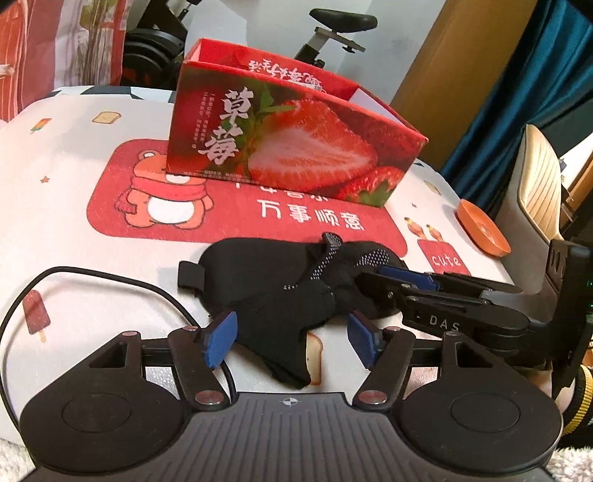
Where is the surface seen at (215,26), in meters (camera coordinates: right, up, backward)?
(-0.270, 0.796, -0.724)

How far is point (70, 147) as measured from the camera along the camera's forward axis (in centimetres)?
24.6

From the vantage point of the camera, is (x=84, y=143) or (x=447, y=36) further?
(x=447, y=36)

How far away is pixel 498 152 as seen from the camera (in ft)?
2.243

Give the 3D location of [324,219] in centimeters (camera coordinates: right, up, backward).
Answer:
(3.9, 3.5, -32.2)

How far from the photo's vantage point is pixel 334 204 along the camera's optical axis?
0.352 metres

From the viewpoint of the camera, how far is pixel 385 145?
0.306 metres

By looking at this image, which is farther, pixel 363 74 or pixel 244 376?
pixel 363 74

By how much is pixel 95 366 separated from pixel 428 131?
3.264ft

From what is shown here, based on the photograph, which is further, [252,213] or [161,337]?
[252,213]

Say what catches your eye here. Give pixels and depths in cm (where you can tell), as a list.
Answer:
- black eye mask [237, 259]: 22.2 cm
- cream chair [537, 178]
- black cable [92, 274]
- orange dish [481, 230]
- open red strawberry box [296, 148]: 28.8 cm
- black glove [285, 311]: 18.6 cm

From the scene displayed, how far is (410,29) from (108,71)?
3.149 ft

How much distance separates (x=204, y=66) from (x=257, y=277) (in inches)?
7.55

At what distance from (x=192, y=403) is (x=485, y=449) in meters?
0.065

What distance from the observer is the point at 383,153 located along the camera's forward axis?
31.5 centimetres

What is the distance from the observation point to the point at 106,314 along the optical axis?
6.21 inches

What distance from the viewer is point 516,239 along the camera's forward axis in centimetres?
48.6

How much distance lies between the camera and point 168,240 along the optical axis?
221mm
